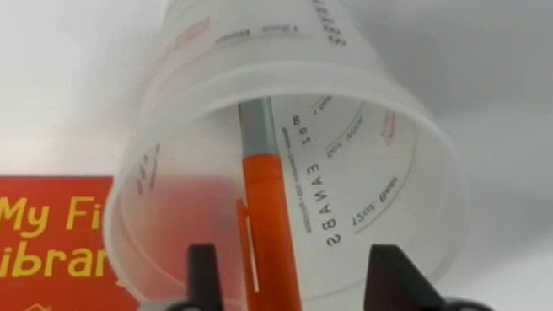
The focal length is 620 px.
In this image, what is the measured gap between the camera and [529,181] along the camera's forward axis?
1.055ft

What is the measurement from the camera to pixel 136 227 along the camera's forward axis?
7.02 inches

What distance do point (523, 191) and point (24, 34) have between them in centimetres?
24.5

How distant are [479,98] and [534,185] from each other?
0.07 metres

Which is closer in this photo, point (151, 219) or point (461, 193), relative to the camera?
point (461, 193)

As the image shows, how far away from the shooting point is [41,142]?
10.56 inches

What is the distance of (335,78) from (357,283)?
0.08 metres

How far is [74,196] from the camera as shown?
0.886 ft

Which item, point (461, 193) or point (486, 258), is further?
point (486, 258)

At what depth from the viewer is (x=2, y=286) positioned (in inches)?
8.90

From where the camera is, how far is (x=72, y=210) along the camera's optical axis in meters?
0.26

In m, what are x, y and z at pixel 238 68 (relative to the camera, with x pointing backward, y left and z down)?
(-0.150, 0.009, -0.021)

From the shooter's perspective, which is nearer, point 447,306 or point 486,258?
point 447,306

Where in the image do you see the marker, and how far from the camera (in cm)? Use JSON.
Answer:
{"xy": [271, 240], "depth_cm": 18.4}

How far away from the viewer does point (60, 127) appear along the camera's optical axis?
26.5 centimetres

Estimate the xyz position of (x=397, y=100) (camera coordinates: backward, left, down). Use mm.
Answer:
(-141, -25, -11)

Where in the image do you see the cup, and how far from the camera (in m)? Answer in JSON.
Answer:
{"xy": [266, 67], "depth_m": 0.149}

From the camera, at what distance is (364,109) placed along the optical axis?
0.744 feet

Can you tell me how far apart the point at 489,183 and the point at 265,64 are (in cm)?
20.2
